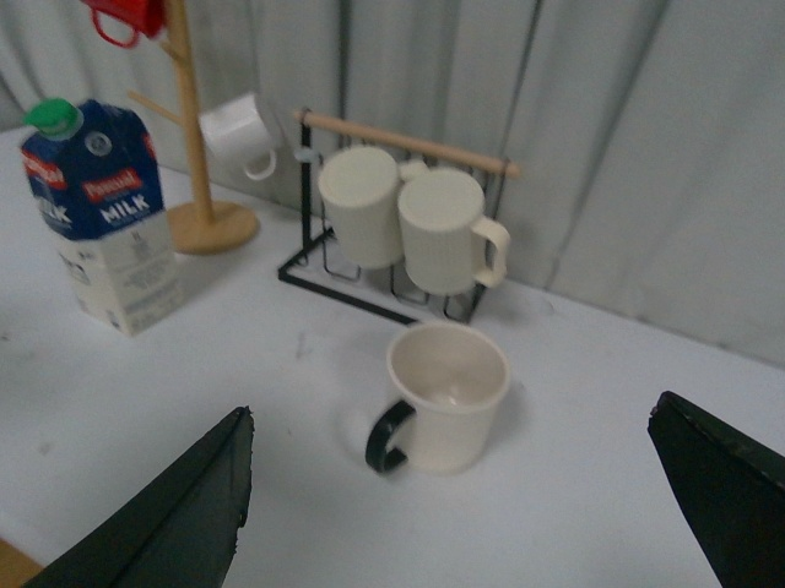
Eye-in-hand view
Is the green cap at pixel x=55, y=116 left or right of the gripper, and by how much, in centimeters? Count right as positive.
-26
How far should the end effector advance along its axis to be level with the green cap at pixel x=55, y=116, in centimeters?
30
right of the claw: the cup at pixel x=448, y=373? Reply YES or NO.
YES.
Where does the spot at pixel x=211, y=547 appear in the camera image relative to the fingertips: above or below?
Below.
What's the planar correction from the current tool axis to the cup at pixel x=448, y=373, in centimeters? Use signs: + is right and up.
(4, -20)
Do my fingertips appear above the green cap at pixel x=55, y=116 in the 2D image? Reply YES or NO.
NO.
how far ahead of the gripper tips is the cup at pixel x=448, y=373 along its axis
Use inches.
10
